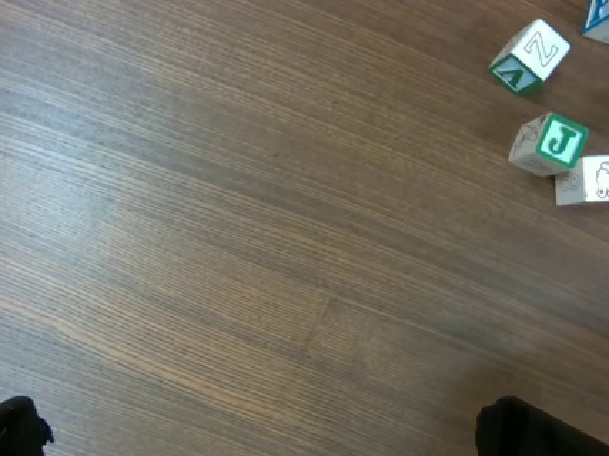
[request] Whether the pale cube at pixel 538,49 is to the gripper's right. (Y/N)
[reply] Y
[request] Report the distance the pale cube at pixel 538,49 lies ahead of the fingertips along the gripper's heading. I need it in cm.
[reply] 26.5 cm.
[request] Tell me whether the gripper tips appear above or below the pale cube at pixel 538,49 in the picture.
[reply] In the picture, the gripper tips are below the pale cube at pixel 538,49.
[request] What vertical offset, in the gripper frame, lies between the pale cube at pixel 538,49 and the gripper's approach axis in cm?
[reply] You need 6.3 cm up.
